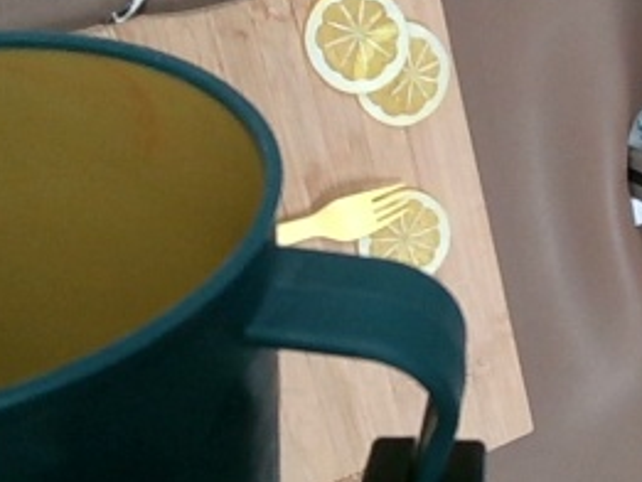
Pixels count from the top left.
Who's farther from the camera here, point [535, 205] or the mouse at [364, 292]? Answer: not in view
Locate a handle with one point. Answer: [370, 328]
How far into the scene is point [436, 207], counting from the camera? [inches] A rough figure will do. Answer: 22 inches
